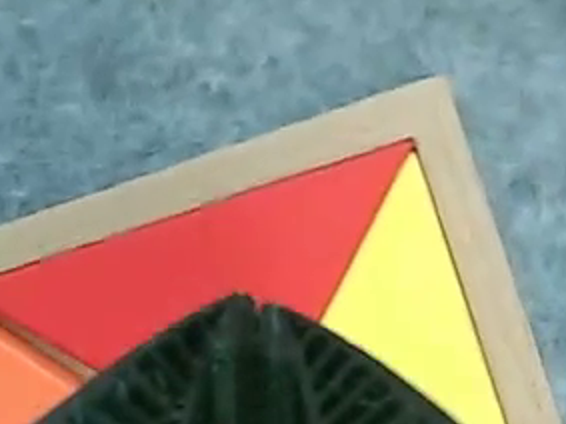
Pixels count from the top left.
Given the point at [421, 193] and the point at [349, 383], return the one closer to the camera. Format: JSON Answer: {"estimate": "point at [349, 383]"}
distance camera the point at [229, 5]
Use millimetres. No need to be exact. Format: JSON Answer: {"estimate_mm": 193}
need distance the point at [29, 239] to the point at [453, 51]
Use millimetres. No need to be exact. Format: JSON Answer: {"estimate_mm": 96}
